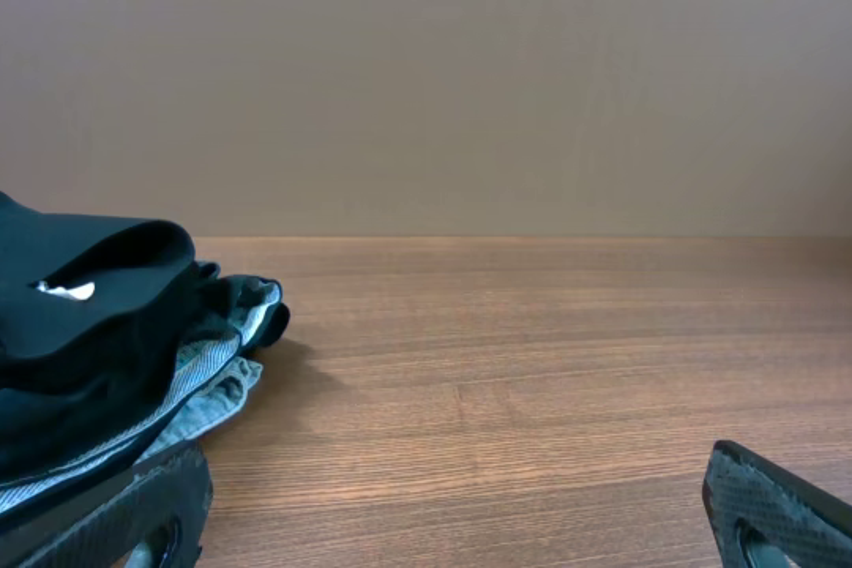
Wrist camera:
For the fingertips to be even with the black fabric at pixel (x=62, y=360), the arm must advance 107mm.
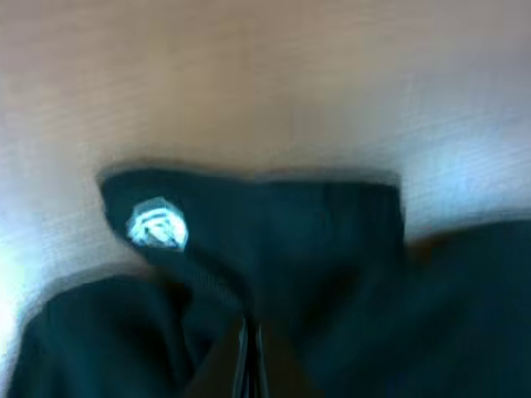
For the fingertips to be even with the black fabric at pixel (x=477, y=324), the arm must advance 69mm.
